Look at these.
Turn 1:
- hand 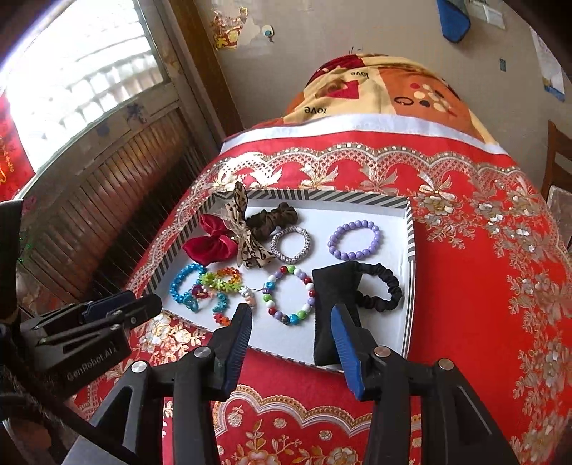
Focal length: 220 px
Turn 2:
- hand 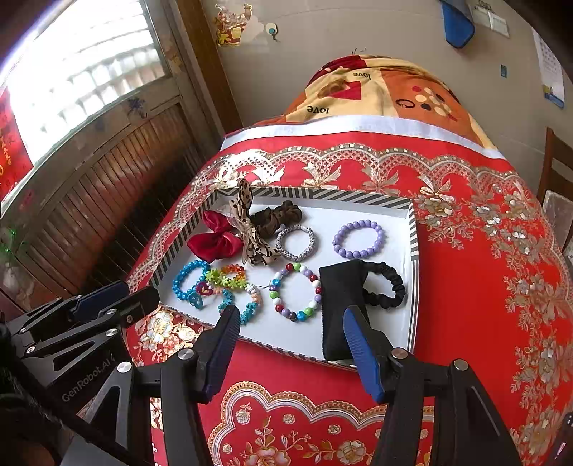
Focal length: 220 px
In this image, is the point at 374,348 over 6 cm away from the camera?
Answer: Yes
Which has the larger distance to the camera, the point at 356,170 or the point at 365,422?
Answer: The point at 356,170
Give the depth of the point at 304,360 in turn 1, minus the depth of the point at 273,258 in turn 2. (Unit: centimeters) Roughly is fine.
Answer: -8 cm
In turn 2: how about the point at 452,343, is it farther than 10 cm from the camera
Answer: Yes
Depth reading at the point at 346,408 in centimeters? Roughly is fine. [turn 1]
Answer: Approx. 16 cm
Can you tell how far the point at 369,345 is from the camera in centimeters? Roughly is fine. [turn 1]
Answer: Approx. 8 cm
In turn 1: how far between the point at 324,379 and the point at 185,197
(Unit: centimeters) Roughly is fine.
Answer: Approx. 48 cm
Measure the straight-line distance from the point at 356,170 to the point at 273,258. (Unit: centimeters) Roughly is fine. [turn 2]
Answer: Approx. 23 cm
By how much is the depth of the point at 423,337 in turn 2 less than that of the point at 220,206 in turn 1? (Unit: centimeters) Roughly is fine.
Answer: 20 cm
